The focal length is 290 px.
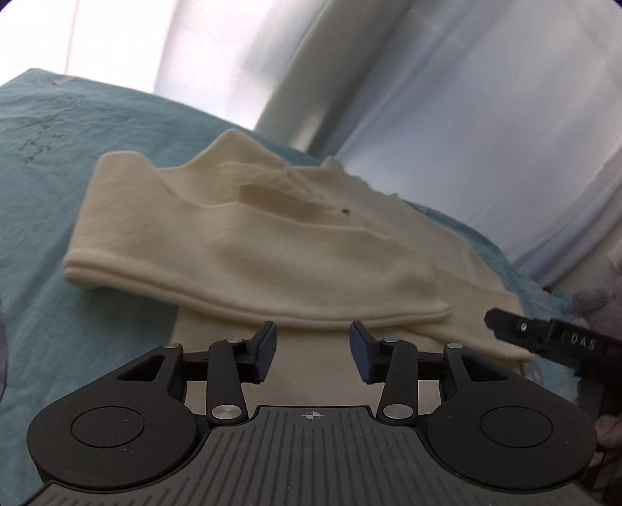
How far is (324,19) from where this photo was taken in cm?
26.8

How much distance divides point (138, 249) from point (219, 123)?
237mm

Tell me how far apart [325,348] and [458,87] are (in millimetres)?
423

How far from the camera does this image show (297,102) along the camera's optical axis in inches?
14.57

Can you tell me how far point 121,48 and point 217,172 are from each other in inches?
12.31

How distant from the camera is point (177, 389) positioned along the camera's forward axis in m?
0.073

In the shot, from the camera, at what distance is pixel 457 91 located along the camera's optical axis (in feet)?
1.177

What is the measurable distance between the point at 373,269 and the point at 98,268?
0.689ft

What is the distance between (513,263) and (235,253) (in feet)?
2.374

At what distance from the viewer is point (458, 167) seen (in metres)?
0.467

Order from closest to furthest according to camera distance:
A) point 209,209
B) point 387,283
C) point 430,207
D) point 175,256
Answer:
point 175,256 < point 209,209 < point 387,283 < point 430,207

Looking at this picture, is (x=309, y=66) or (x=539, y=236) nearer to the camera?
(x=309, y=66)

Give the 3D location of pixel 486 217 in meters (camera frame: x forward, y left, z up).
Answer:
(0.546, -0.377, 0.086)

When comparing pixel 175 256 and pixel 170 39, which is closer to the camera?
pixel 175 256

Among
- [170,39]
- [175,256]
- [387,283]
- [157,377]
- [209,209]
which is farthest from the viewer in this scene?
[170,39]

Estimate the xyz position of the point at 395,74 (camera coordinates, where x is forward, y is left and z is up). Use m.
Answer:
(0.350, -0.120, 0.265)

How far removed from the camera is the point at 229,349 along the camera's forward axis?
0.093m

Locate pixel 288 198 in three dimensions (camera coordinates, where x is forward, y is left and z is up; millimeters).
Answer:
(246, 21, 50)

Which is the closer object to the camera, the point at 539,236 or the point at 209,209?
the point at 209,209

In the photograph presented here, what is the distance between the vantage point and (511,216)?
1.739ft

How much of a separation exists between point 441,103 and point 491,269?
11.19 inches

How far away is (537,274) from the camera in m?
0.677

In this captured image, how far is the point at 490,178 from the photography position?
474mm
